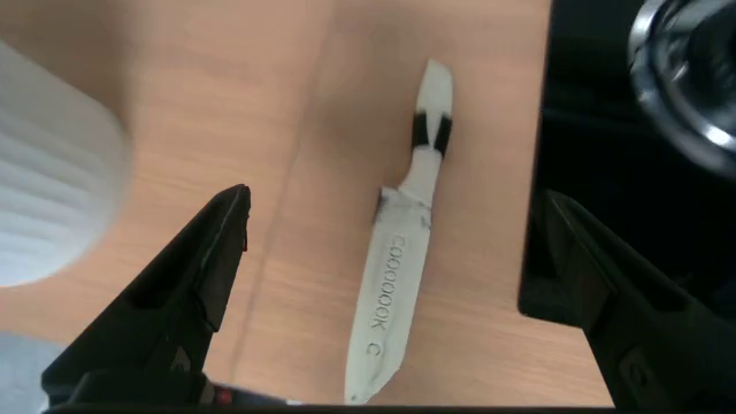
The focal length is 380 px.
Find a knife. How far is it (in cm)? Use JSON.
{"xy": [399, 242], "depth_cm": 27.9}
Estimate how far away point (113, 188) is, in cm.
29.0
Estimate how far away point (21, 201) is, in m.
0.219
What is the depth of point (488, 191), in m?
0.306
